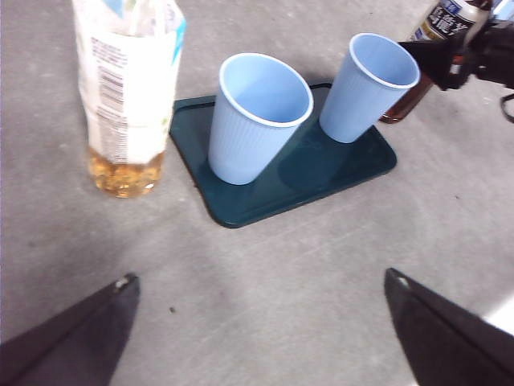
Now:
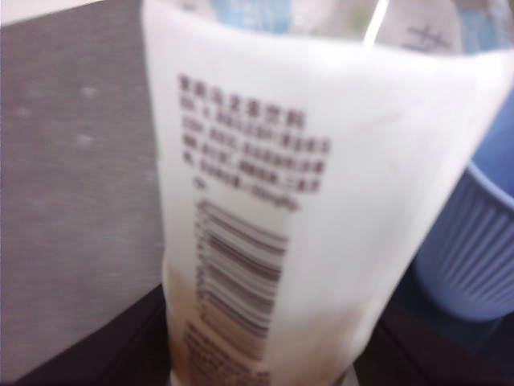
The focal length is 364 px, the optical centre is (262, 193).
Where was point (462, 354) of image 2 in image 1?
on the gripper
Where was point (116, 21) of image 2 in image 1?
out of view
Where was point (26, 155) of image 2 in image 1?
out of view
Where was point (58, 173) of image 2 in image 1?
out of view
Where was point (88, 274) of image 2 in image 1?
out of view
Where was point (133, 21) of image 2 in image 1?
out of view
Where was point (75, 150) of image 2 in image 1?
out of view
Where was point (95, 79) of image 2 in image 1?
out of view
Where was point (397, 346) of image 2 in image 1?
on the gripper
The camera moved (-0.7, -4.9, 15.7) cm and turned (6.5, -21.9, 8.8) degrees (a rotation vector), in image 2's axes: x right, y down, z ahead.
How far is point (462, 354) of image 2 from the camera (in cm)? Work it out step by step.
Match in image 1: it moves with the camera, so can't triangulate
Depth by eye ≈ 7.4 cm
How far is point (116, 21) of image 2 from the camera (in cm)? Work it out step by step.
Match in image 1: out of view, so can't triangulate
Depth by eye ≈ 46.8 cm
